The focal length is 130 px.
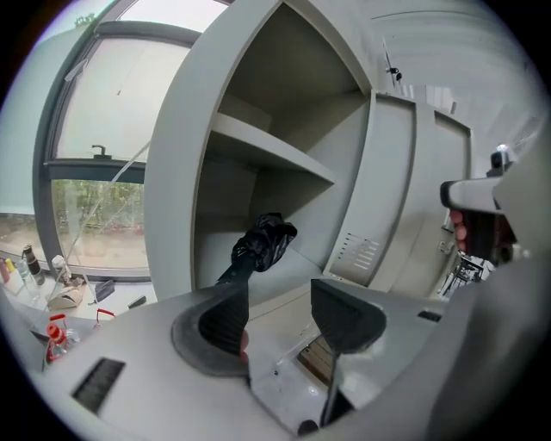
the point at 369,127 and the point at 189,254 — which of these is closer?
the point at 189,254

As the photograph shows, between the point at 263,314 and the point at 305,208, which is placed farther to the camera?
the point at 305,208

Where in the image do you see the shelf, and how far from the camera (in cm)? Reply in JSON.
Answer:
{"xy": [267, 152], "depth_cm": 15.6}

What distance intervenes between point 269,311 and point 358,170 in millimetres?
287

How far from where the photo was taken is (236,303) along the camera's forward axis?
0.07 meters

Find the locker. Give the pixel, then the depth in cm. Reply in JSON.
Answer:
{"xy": [176, 171], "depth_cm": 6.2}

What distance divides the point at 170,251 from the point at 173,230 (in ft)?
0.05

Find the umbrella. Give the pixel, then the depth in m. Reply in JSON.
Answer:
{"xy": [265, 241], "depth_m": 0.220}

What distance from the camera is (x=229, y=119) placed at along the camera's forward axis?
110 millimetres

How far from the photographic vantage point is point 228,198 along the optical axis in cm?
48.4

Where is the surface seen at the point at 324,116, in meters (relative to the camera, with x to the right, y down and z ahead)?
(0.125, -0.273, 0.282)

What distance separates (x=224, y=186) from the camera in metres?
0.46

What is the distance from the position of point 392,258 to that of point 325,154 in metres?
0.27

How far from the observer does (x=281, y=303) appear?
0.18 metres

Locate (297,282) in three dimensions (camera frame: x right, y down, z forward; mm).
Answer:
(36, 113, 217)

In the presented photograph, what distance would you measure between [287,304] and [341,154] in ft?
1.05

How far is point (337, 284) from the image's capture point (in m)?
0.07

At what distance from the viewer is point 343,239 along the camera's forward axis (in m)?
0.25

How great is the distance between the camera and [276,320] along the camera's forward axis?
168 mm

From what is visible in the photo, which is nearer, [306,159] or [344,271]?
[306,159]
